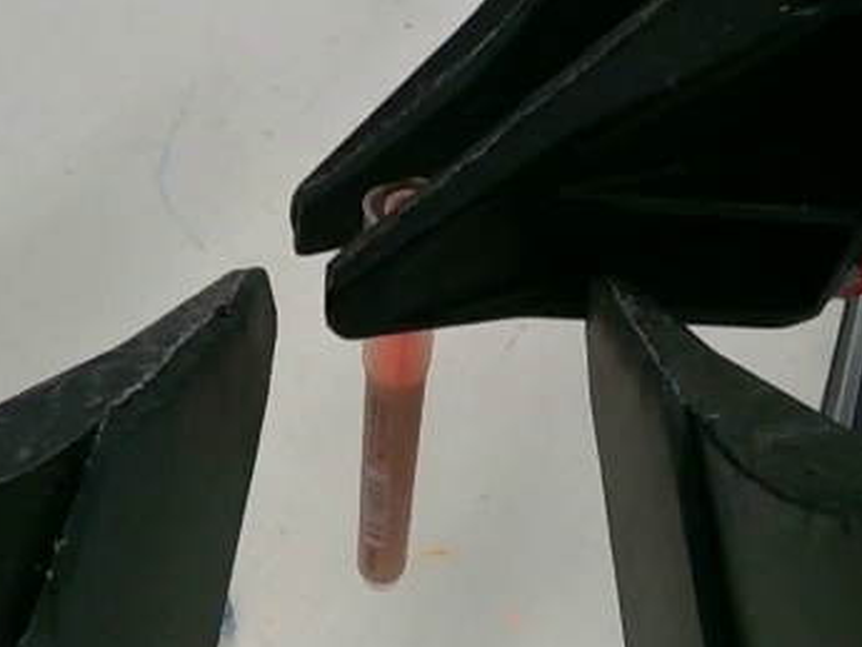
L/R offset to the orange highlighter at (393, 360) from the tips in m? Digits only. Count left as positive.
+0.006
